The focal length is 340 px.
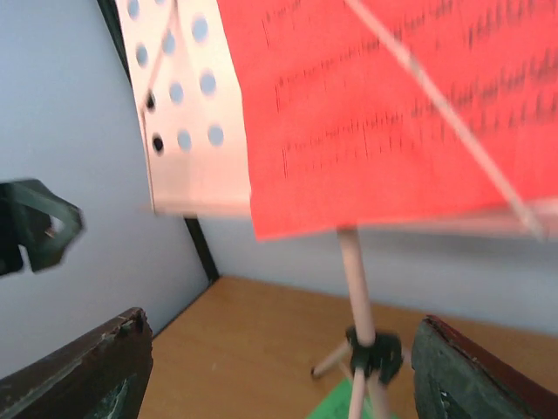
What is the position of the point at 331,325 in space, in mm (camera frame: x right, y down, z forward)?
(118, 261, 758)

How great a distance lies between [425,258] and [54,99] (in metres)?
0.85

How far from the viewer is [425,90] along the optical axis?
0.624ft

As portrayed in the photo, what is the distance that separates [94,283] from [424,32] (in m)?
0.87

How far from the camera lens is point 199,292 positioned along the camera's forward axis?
1090 mm

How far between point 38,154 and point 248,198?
2.144 ft

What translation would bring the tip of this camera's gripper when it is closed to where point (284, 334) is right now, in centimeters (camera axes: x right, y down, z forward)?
(1.2, 25.3, 67.2)

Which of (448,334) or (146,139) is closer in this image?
(448,334)

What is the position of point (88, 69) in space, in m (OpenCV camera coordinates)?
(-0.447, -0.325, 0.794)

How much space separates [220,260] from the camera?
1.06 meters

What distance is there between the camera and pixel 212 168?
312 mm

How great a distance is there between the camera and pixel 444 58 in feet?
0.60

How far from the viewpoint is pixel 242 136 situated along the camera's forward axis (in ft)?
0.92

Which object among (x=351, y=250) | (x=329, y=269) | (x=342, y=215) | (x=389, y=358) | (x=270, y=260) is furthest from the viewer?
(x=270, y=260)

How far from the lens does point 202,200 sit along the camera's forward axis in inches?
12.97

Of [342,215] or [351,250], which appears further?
[351,250]

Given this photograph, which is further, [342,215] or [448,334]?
[342,215]

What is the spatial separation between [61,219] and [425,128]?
22.4 centimetres

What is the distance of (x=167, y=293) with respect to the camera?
3.260ft

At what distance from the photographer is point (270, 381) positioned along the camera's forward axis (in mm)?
660

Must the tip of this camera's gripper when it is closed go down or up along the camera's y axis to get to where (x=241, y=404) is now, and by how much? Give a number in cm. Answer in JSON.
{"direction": "down", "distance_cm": 33.3}

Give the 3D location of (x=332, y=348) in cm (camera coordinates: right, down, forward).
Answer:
(11.1, 28.8, 69.7)

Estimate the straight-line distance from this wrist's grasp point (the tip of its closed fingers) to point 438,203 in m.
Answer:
0.13

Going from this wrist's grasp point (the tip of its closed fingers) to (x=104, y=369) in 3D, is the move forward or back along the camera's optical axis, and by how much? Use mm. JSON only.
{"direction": "back", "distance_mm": 30}

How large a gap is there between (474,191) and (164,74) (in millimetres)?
280

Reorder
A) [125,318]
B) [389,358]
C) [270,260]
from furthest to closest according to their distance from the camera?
[270,260] → [389,358] → [125,318]

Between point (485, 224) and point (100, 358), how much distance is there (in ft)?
0.58
